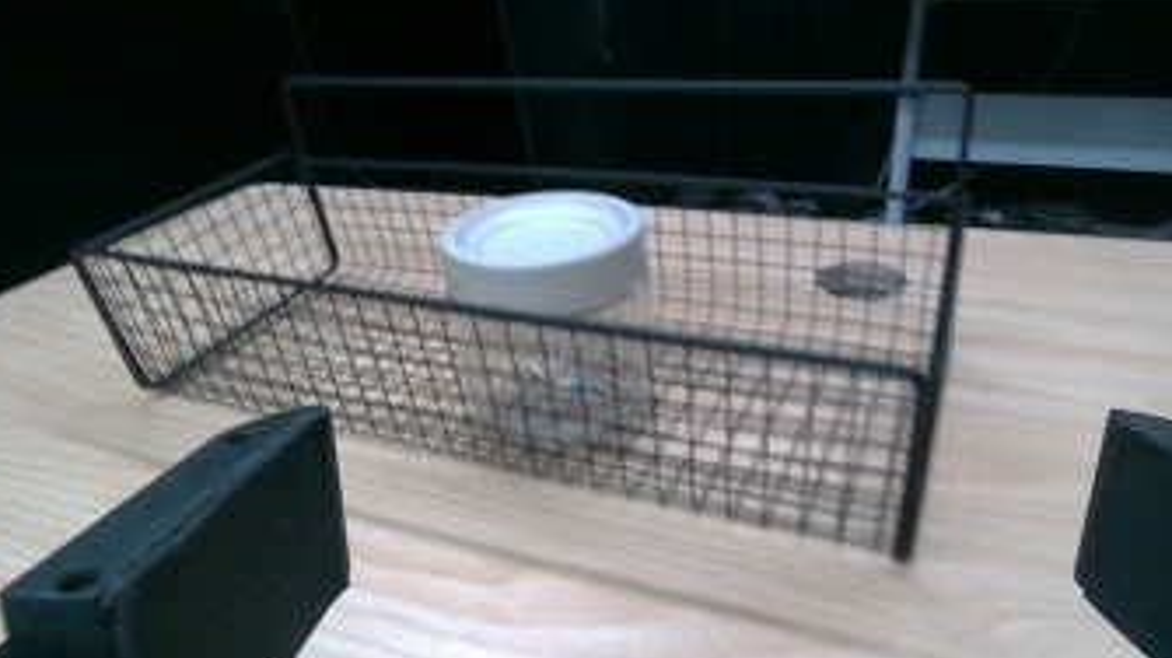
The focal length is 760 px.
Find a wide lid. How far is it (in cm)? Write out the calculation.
Pixel: (544, 250)
Edge pixels: (442, 255), (645, 255)
Size in pixels = 645 - 442 = 203 px
Physical size: about 7.4 cm
Distance from the camera = focal length * physical size / size in pixels = 760 * 7.4 / 203 = 27.7 cm
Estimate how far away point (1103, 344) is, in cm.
34.9
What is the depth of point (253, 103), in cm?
118.9
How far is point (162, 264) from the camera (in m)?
0.316
